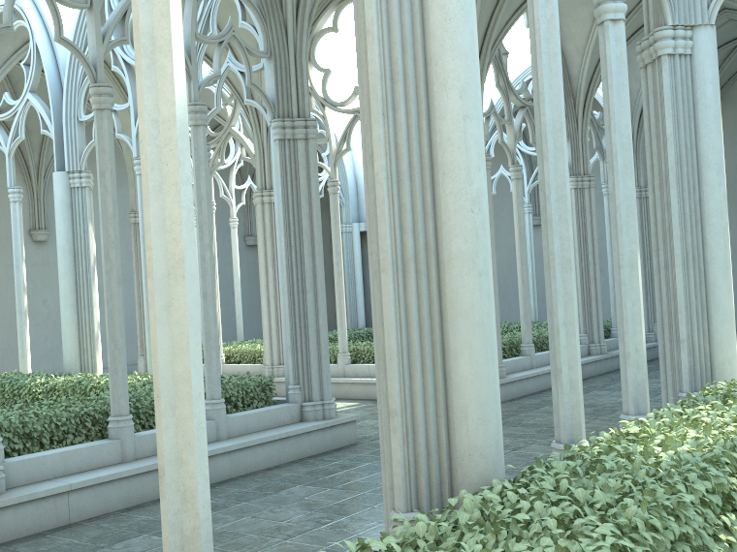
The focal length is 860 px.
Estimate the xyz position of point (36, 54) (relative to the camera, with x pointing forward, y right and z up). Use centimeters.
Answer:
(1381, -542, 362)

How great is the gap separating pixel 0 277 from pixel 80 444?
14486 mm

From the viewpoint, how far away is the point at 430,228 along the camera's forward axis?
410cm

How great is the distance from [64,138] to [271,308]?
5427 millimetres

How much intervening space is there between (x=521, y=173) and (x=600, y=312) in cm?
398

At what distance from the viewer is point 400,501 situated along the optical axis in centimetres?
401

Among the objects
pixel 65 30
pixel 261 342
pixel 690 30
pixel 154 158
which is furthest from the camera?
pixel 261 342

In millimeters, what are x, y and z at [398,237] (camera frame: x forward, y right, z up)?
(4053, 137, 179)

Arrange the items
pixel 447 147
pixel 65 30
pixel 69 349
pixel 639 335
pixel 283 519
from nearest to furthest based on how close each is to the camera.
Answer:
pixel 447 147 < pixel 639 335 < pixel 283 519 < pixel 69 349 < pixel 65 30

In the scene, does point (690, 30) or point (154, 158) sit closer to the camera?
point (154, 158)

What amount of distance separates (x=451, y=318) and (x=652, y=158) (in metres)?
4.89

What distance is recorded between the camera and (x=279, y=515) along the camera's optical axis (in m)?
7.28

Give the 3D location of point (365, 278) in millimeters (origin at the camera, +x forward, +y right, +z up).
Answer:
(26391, -112, -76)

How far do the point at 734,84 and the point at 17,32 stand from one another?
18522 millimetres

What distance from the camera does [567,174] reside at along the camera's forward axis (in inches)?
223

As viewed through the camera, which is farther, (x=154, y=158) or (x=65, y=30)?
(x=65, y=30)

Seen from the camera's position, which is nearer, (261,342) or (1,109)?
(1,109)

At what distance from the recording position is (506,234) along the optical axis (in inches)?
1106

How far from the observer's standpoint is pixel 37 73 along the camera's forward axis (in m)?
13.9

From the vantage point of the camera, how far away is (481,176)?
4.13m

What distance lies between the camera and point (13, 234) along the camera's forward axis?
14.3 metres

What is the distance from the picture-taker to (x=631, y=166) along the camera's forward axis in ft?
21.9

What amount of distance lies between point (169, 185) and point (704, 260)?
20.3 feet
